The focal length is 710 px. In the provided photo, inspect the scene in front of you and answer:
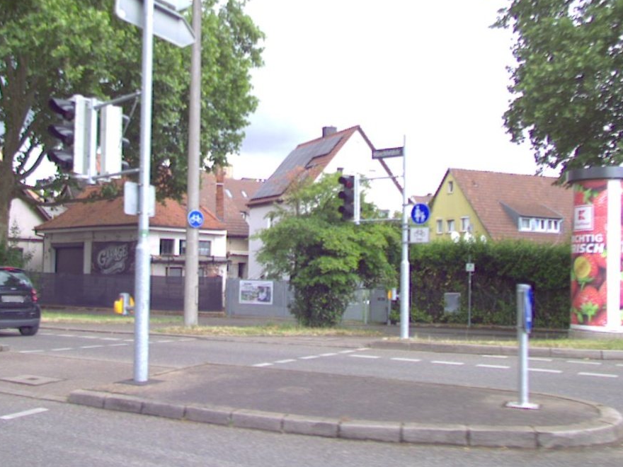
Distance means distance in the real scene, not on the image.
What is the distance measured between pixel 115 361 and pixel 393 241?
13285 mm

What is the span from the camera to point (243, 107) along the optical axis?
951 inches

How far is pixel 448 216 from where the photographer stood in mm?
59136

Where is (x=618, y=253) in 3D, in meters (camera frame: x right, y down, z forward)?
(7.13, 0.48, 17.55)

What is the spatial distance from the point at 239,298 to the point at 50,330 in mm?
17023

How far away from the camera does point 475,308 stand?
30.4m

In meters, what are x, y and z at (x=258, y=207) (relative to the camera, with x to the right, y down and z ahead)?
(-3.89, -1.82, 51.17)

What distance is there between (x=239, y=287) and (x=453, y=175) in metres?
31.9

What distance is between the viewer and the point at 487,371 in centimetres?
1044

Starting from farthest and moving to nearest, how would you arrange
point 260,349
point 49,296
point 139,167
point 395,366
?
point 49,296 > point 260,349 > point 395,366 > point 139,167

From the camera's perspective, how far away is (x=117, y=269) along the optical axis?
3357 centimetres

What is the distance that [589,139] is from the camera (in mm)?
21679

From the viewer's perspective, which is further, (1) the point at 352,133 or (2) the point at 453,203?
(2) the point at 453,203

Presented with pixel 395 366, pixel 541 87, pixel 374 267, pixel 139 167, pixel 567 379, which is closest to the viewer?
pixel 139 167

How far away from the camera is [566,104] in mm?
21562

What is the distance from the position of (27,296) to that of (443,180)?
160 ft

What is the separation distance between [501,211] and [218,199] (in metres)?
22.5

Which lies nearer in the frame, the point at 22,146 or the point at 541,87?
the point at 541,87

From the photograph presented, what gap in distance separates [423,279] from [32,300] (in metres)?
19.1

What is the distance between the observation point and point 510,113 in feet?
91.4

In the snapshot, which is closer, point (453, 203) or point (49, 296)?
point (49, 296)

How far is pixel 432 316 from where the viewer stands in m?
30.1

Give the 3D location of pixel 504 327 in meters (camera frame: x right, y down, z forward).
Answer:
(7.73, 3.75, 29.74)
